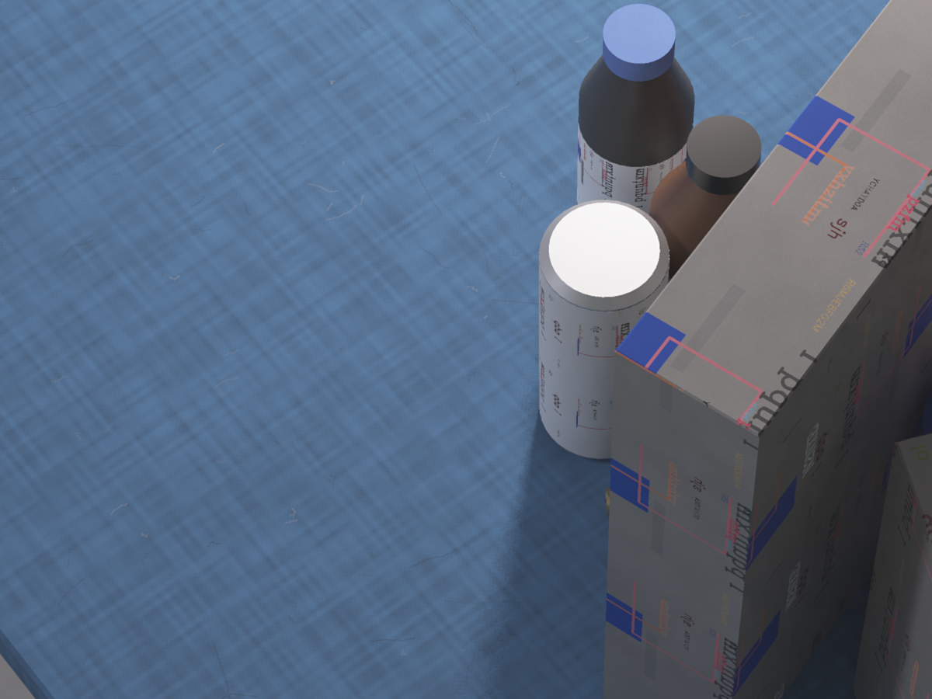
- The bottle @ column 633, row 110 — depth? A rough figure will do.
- 5 ft
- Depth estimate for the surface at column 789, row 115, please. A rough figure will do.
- 6 ft
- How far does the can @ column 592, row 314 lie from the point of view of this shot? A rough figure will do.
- 5 ft
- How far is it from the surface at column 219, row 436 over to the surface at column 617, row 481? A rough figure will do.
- 1 ft
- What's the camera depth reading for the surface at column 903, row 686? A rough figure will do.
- 5 ft
